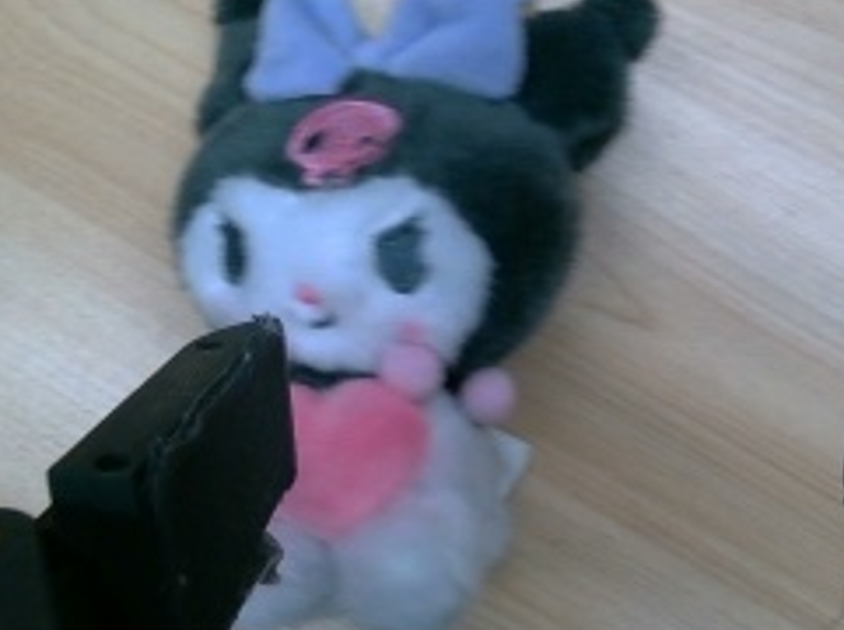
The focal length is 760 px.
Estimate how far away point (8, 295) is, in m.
0.168
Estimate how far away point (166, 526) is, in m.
0.066
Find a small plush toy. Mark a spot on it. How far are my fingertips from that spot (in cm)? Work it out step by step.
Where the fingertips would meet: at (566, 397), depth ≈ 11.2 cm
Small plush toy: at (376, 218), depth ≈ 11.9 cm
Forward = object depth - fingertip depth = 11.9 - 11.2 = 0.7 cm
Right of the fingertips ≈ -2.9 cm
Down from the fingertips ≈ -2.7 cm
Straight-line distance = √(forward² + right² + down²) = √(0.7² + (-2.9)² + (-2.7)²) = 4.0 cm
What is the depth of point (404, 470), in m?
0.120
